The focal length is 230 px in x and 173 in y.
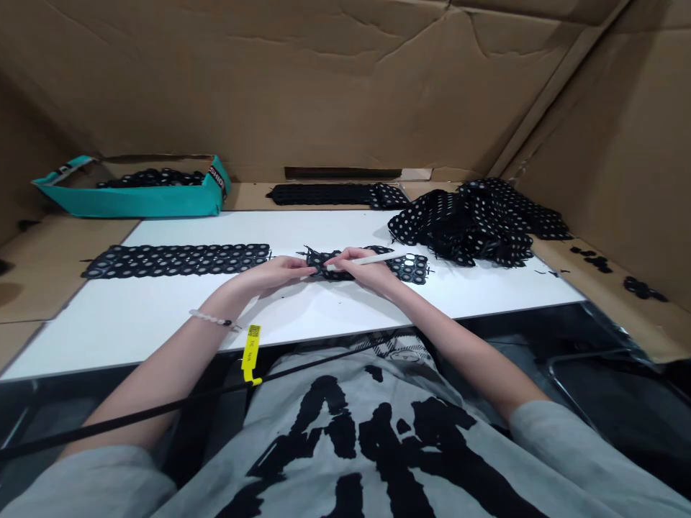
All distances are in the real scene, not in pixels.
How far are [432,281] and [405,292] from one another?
124mm

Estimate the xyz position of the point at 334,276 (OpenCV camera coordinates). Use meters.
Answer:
(-0.020, 0.041, 0.419)

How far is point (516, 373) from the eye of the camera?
280 mm

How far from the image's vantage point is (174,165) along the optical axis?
58.3cm

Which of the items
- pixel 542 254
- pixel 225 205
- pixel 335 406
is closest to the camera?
pixel 335 406

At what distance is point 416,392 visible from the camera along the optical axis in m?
0.31

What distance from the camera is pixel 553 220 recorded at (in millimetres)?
585

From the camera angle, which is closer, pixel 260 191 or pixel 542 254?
pixel 542 254

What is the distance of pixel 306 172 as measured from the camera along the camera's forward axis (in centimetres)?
71.5

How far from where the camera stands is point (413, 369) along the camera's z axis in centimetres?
41.9

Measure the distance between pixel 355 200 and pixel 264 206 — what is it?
237 millimetres

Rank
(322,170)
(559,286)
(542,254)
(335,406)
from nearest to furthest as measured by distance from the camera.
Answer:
(335,406), (559,286), (542,254), (322,170)

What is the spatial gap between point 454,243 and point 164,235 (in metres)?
0.59

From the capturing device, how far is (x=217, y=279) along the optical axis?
1.369ft

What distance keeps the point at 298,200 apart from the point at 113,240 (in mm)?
386

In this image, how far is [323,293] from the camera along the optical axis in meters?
0.40

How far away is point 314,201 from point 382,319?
426 mm

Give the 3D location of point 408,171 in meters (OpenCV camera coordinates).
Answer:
(0.220, -0.406, 0.790)

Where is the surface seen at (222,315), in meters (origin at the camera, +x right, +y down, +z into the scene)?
(-0.156, 0.095, 0.305)

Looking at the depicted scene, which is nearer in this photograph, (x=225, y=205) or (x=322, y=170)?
(x=225, y=205)

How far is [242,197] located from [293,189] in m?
0.14

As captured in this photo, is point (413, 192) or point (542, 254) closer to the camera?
point (542, 254)

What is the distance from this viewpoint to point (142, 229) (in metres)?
0.51
